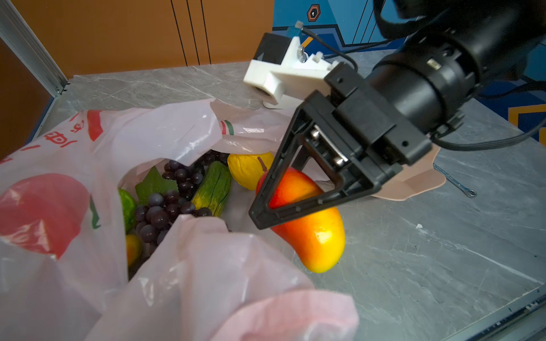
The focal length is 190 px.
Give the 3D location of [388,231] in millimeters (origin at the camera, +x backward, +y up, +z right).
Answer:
(-319, -100, 201)

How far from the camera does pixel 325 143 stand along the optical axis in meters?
0.112

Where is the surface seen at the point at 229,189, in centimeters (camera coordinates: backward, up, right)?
(-31.9, -3.4, -6.6)

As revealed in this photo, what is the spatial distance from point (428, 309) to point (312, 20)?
0.728 m

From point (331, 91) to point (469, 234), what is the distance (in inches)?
15.93

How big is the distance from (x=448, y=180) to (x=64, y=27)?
0.917m

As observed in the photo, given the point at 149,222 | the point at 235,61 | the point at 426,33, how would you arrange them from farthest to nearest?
the point at 235,61 > the point at 149,222 > the point at 426,33

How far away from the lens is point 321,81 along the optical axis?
130 millimetres

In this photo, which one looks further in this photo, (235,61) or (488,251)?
(235,61)

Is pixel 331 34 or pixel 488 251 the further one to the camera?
pixel 331 34

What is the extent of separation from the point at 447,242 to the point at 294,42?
383mm

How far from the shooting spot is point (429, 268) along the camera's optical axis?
29.0 cm

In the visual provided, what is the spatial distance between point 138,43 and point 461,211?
0.825 metres

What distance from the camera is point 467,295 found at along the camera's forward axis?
273 millimetres

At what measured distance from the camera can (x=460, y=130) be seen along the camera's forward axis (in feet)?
1.623

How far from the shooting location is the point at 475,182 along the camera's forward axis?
39.6cm

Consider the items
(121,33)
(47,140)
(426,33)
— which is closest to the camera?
(426,33)

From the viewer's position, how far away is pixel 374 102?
0.324 ft

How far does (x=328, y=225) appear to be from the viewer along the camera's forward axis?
0.130 metres

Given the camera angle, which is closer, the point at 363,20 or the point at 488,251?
the point at 488,251

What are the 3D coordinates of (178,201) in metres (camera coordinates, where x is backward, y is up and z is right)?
(-0.257, -0.043, -0.120)

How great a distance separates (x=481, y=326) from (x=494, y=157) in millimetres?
380

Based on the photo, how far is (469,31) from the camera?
0.335ft
